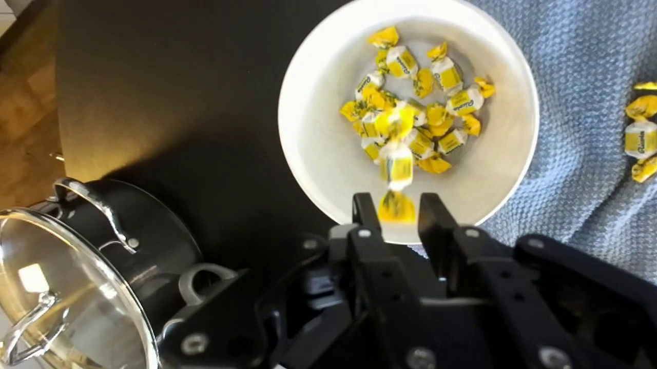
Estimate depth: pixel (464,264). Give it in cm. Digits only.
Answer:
12.0
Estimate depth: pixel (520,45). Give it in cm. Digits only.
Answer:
25.4
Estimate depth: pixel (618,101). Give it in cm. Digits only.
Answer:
24.3
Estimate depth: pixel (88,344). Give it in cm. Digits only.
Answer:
45.6
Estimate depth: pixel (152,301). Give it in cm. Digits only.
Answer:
38.9
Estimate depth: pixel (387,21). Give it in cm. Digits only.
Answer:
24.6
